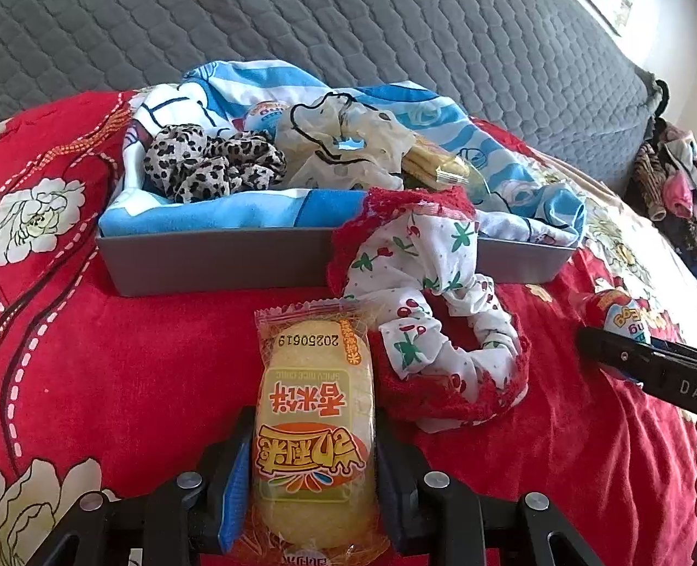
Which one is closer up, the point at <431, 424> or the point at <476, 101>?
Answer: The point at <431, 424>.
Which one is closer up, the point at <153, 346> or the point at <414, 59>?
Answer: The point at <153, 346>.
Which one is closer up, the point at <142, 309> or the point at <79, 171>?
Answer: The point at <142, 309>.
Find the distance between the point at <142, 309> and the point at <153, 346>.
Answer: 2.3 cm.
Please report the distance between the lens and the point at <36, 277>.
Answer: 12.7 cm.
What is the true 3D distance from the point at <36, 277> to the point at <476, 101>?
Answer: 78.5 cm.
